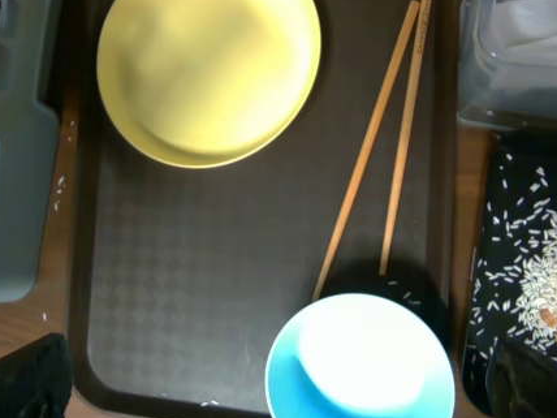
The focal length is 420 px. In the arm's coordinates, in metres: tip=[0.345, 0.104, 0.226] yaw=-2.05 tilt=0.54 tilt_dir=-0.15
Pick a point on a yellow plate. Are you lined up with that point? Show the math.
Yellow plate: at (207, 59)
Going straight down, the gripper lands at: (329, 294)
Gap right in the image ≈ -0.103 m
Gap up in the image ≈ 0.185 m
Image right, in the arm's axes = (cos(yaw), sin(yaw)) = (cos(-2.05), sin(-2.05)) = (-0.461, -0.887)
Image up, in the arm's axes = (-sin(yaw), cos(yaw)) = (0.887, -0.461)
Move = gap right × image right + gap up × image up = -0.103 × (-0.461, -0.887) + 0.185 × (0.887, -0.461) = (0.212, 0.006) m
Target = tip + move = (0.345, 0.104) + (0.212, 0.006) = (0.557, 0.110) m
Length of the move = √(0.212² + 0.006²) = 0.212 m
Lined up (within 0.02 m)? 0.212 ≥ 0.02, so no
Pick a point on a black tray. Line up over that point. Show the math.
Black tray: at (202, 245)
Going straight down, the gripper lands at: (329, 294)
Gap right in the image ≈ -0.107 m
Gap up in the image ≈ 0.032 m
Image right, in the arm's axes = (cos(yaw), sin(yaw)) = (cos(-2.05), sin(-2.05)) = (-0.461, -0.887)
Image up, in the arm's axes = (-sin(yaw), cos(yaw)) = (0.887, -0.461)
Move = gap right × image right + gap up × image up = -0.107 × (-0.461, -0.887) + 0.032 × (0.887, -0.461) = (0.078, 0.080) m
Target = tip + move = (0.345, 0.104) + (0.078, 0.080) = (0.423, 0.184) m
Length of the move = √(0.078² + 0.080²) = 0.112 m
Already lined up (within 0.02 m)? 0.112 ≥ 0.02, so no
